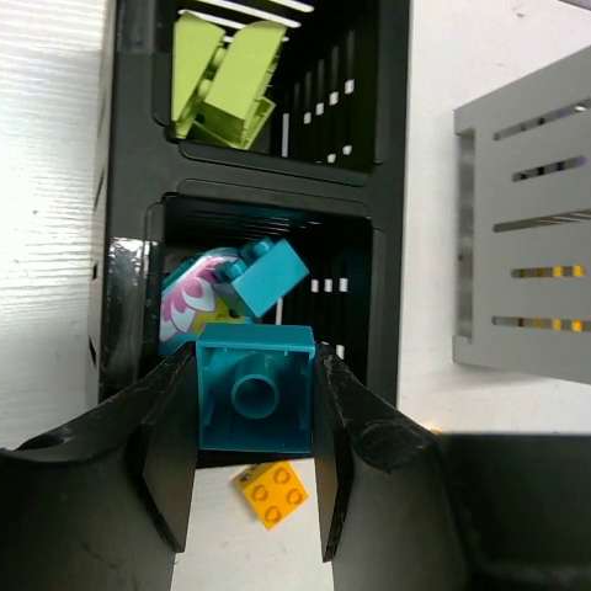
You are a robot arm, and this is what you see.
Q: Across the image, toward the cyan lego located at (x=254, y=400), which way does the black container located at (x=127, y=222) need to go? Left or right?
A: Right.
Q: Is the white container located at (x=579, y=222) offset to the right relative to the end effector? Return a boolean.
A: True
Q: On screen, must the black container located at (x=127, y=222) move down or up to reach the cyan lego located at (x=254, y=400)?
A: Down.
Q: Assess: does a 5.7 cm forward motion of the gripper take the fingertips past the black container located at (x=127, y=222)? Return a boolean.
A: True
